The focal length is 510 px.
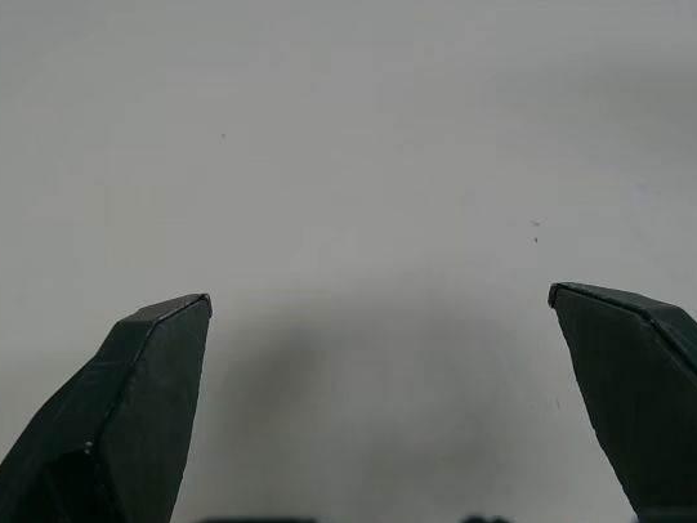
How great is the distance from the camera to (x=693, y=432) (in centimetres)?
6.7

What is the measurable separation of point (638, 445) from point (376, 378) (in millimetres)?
84

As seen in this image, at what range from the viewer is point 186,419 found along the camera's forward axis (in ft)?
0.28

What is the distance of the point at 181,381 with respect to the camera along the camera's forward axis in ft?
0.28

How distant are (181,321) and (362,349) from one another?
0.08 m

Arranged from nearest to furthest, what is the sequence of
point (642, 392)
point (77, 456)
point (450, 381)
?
point (77, 456), point (642, 392), point (450, 381)

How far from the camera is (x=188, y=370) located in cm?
9.0

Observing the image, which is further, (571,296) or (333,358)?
(333,358)

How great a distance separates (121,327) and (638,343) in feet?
0.26

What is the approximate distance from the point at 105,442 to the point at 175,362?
0.02 meters

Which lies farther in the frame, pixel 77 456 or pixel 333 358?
pixel 333 358

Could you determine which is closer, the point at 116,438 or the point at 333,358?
the point at 116,438

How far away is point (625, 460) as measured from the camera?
0.08m

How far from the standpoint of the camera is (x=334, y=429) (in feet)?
0.47

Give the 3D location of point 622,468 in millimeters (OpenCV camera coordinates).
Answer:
(44, 33, 83)

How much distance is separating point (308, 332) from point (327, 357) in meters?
0.01

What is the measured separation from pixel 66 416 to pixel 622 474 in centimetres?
8.4

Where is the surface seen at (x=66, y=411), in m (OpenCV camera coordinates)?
(-0.035, 0.019, 0.062)

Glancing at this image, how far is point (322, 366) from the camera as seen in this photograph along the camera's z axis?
0.516 ft

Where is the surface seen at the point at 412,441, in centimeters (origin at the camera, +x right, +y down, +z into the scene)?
(1.7, 4.8, 13.7)

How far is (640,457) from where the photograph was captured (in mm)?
78

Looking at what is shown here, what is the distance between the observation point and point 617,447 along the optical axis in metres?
0.08

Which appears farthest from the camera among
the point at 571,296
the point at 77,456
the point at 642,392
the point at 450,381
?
the point at 450,381
